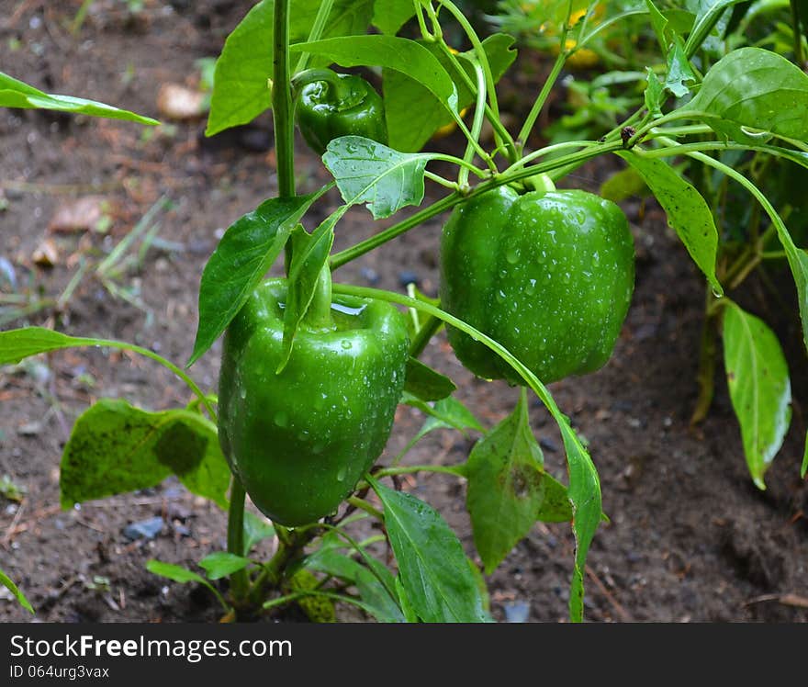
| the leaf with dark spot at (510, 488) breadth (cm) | 4.8 |
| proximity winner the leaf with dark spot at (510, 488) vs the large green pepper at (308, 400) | large green pepper |
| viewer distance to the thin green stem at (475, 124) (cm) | 61.6 |
